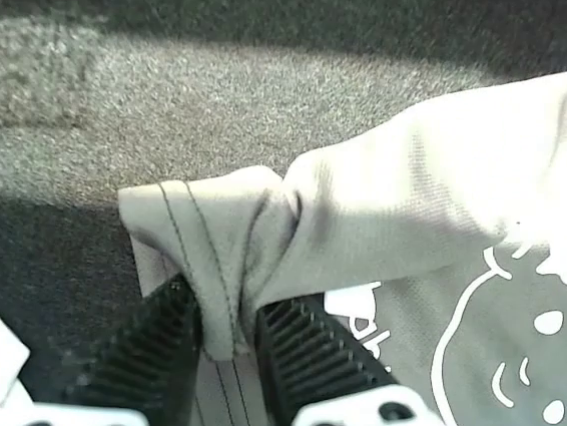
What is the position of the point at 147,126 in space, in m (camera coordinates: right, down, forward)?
(-0.044, -0.028, 0.145)

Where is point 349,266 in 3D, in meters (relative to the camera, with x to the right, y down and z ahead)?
(0.017, 0.014, 0.122)

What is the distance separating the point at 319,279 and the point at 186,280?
3.4cm

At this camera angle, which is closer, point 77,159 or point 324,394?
point 324,394

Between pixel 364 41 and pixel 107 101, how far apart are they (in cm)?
8.4

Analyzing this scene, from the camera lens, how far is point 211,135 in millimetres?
147

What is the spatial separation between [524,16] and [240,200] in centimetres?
11.3

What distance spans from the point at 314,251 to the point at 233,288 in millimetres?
23

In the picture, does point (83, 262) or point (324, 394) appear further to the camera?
point (83, 262)

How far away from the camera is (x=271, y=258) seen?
0.12 metres

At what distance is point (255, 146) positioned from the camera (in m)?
0.15

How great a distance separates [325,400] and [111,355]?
0.04 m

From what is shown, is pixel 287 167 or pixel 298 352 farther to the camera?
pixel 287 167

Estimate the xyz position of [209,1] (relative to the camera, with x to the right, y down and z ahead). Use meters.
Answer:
(-0.023, -0.066, 0.141)

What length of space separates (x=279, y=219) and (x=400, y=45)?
74 millimetres

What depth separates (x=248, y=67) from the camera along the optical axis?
5.63 inches

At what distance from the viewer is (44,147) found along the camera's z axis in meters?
0.14

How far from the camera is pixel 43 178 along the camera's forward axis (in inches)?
5.75

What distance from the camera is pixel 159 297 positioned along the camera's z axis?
0.356ft

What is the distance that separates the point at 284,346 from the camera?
0.10 m

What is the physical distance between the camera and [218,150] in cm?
14.8
